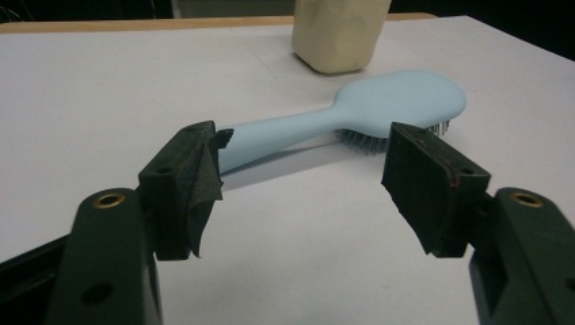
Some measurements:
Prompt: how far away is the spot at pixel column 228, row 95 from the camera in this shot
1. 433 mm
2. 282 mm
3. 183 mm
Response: 2

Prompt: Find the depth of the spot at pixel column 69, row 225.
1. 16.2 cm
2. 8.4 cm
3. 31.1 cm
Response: 1

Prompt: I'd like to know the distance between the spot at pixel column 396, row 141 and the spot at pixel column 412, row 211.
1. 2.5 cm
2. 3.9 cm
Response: 1

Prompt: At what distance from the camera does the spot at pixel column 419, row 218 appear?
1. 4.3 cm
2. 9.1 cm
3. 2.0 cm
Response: 2

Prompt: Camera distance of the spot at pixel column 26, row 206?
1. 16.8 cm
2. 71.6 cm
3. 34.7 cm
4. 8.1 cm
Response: 1

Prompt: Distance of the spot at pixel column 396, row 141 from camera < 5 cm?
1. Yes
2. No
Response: 2

